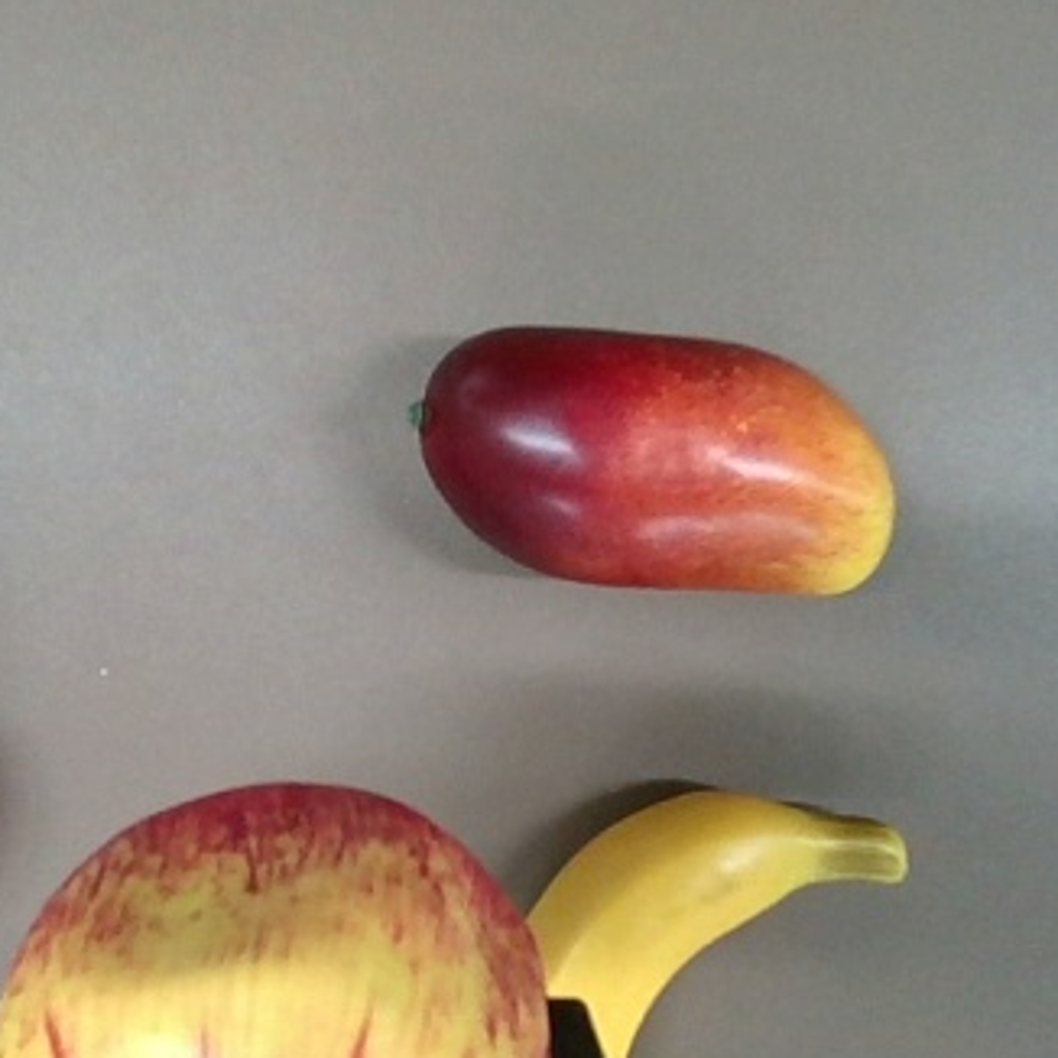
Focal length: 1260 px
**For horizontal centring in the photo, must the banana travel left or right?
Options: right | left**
left

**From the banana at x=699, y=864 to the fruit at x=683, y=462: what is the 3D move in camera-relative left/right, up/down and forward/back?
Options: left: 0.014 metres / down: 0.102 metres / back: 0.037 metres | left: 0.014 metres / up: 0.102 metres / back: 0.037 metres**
left: 0.014 metres / up: 0.102 metres / back: 0.037 metres

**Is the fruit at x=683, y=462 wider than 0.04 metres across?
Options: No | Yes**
Yes

